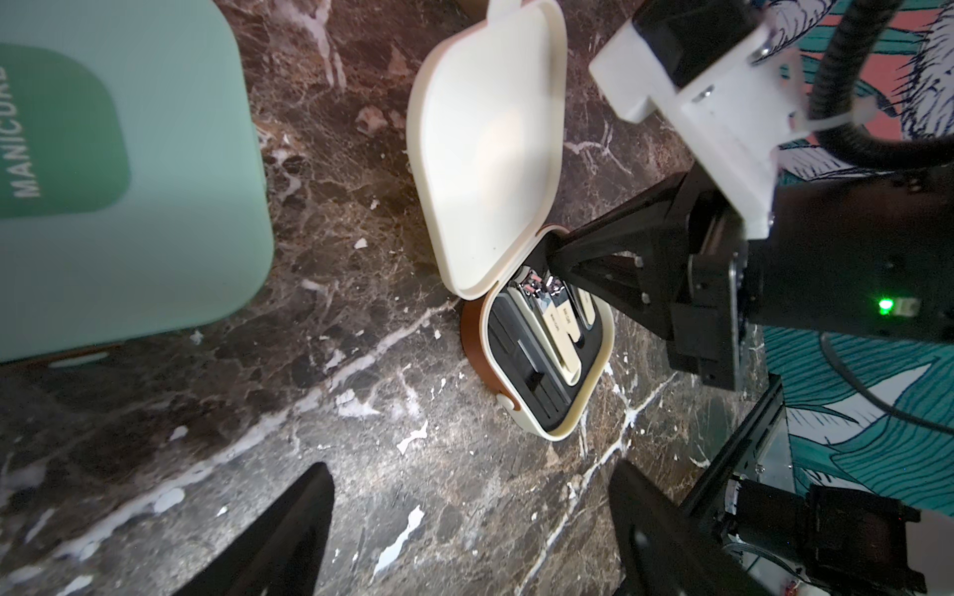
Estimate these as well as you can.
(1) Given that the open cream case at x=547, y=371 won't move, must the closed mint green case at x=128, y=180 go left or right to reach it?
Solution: right
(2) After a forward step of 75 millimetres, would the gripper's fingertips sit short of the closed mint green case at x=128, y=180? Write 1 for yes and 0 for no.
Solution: 0
